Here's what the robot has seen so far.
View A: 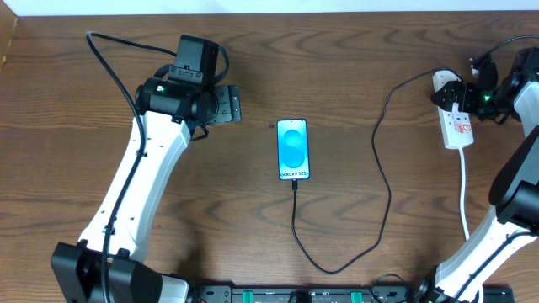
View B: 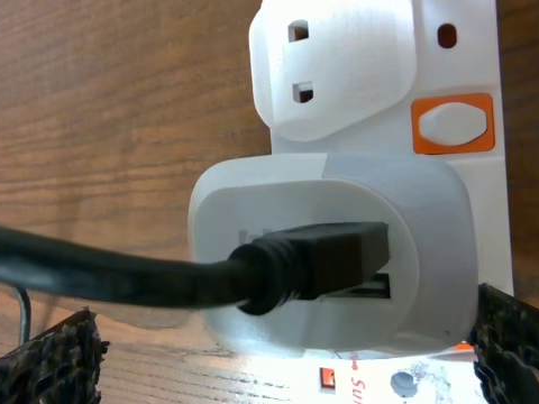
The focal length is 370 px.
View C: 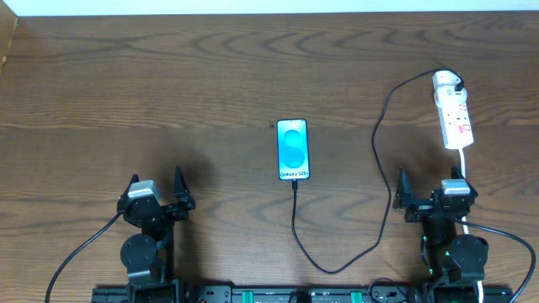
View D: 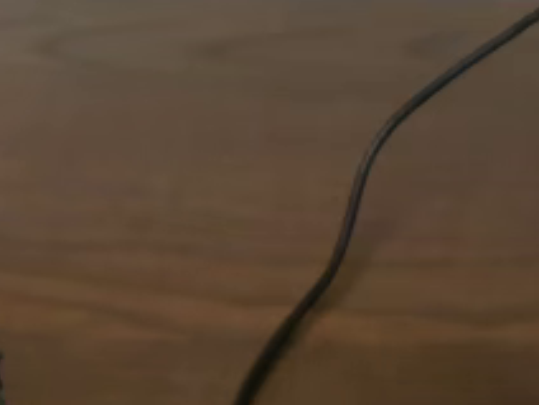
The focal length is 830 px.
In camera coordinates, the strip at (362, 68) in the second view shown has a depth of 10 centimeters.
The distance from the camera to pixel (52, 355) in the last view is 34 centimeters.
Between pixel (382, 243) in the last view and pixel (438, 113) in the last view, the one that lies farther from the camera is pixel (438, 113) in the last view.
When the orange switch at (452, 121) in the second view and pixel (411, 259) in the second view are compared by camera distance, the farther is the orange switch at (452, 121) in the second view.
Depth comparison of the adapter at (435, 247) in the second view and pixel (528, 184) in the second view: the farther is pixel (528, 184) in the second view.
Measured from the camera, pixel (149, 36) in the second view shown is 16 centimeters away.
